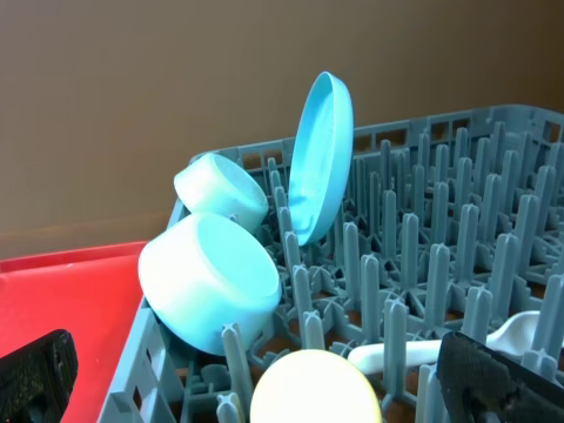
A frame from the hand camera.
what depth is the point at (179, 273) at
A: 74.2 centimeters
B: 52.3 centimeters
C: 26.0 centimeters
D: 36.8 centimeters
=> C
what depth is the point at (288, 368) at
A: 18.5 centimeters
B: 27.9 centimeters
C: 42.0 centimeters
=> A
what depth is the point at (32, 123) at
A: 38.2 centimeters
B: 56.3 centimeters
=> B
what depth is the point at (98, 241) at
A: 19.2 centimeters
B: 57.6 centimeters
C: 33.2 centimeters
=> B
